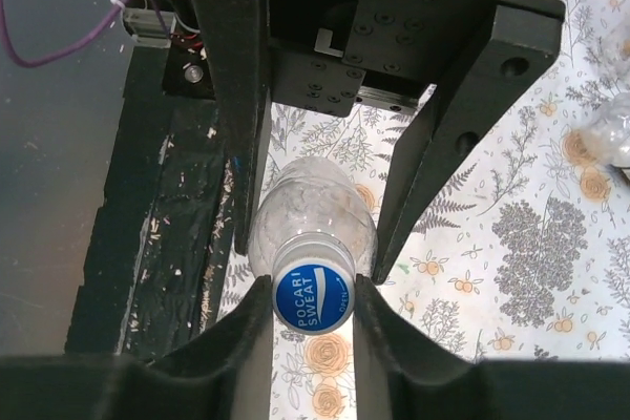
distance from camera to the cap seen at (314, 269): 5.4 inches
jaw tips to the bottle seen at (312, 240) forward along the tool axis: 0.6 inches
